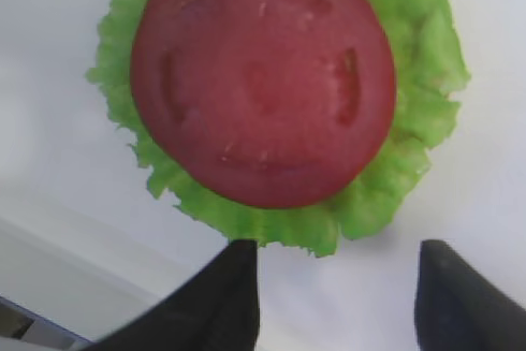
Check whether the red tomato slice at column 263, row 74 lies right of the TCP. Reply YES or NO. NO
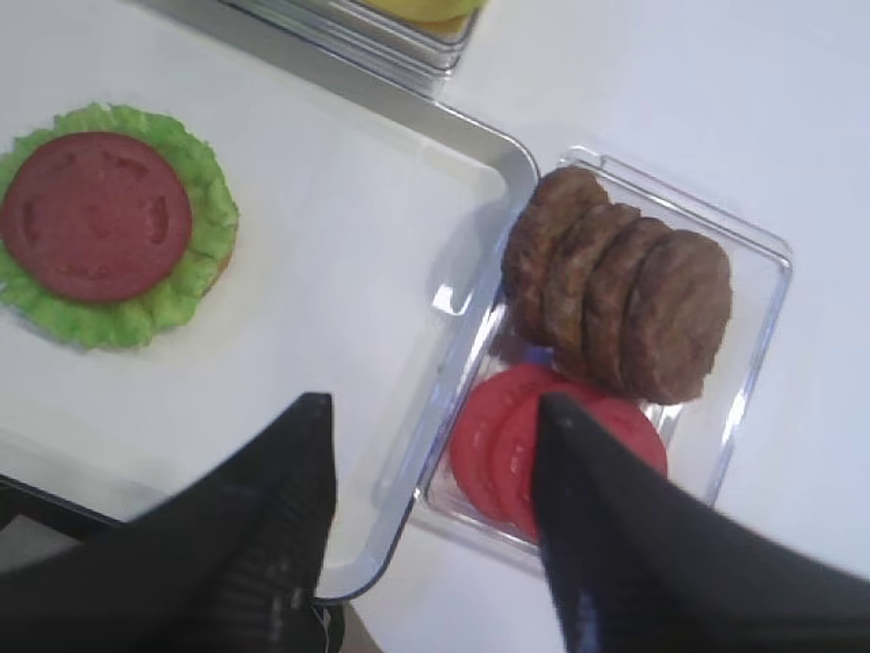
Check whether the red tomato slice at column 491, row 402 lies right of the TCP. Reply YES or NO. YES
